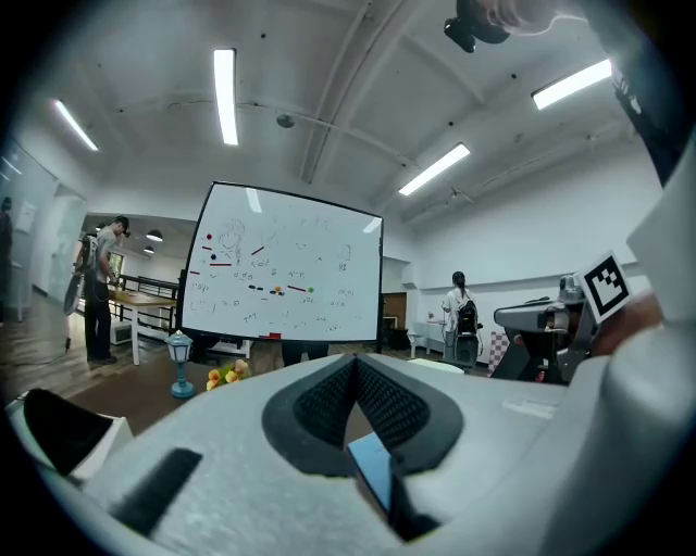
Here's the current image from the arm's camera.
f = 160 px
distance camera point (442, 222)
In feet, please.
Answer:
around 10.7 ft
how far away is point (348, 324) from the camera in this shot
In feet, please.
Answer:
around 3.2 ft
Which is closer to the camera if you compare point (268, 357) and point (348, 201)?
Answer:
point (268, 357)
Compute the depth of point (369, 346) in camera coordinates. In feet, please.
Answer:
around 12.4 ft
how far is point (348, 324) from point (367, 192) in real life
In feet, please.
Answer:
around 10.6 ft
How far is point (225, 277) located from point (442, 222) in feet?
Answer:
around 12.6 ft
